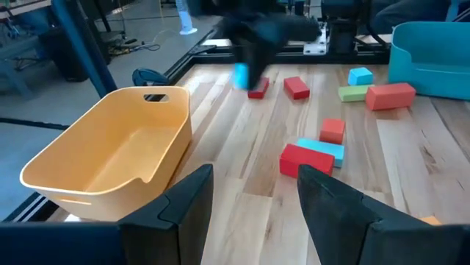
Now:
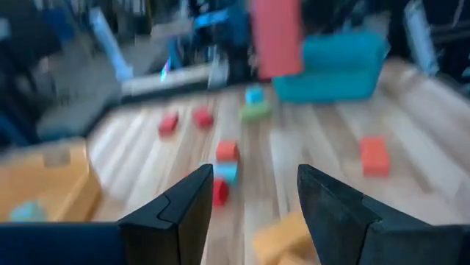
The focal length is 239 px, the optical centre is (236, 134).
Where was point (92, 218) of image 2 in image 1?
[184, 165]
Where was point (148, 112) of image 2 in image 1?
[234, 74]
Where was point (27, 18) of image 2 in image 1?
out of view
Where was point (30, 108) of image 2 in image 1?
[103, 52]
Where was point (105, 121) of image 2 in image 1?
[190, 73]
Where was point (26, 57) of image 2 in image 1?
[106, 3]
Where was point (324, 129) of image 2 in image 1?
[450, 130]
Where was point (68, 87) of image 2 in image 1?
[137, 38]
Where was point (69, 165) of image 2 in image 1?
[167, 108]
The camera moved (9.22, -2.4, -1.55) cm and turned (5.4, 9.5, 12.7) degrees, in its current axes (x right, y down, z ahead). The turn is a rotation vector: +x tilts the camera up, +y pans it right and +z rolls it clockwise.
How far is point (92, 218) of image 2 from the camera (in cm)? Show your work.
Match in image 1: (184, 165)
Lens distortion: small
Corrected for the turn = (184, 165) rotated by (-5.4, -9.5, -12.7) degrees = (151, 206)
Parallax in x = 151 − 92 = 59 px
Pixels from centre = 151 − 236 = -85 px
Depth = (focal length × move right − pixels from centre × move ahead) ÷ parallax = (239 × 9.22 − (-85) × (-1.55)) ÷ 59 = (2203.58 − 131.75) ÷ 59 = 2071.83 ÷ 59 = 35.1 cm
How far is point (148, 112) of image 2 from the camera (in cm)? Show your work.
Match in image 1: (234, 74)
Lens distortion: small
Corrected for the turn = (234, 74) rotated by (-5.4, -9.5, -12.7) degrees = (184, 103)
Parallax in x = 184 − 148 = 36 px
Pixels from centre = 184 − 236 = -52 px
Depth = (focal length × move right − pixels from centre × move ahead) ÷ parallax = (239 × 9.22 − (-52) × (-1.55)) ÷ 36 = (2203.58 − 80.6) ÷ 36 = 2122.98 ÷ 36 = 59.0 cm
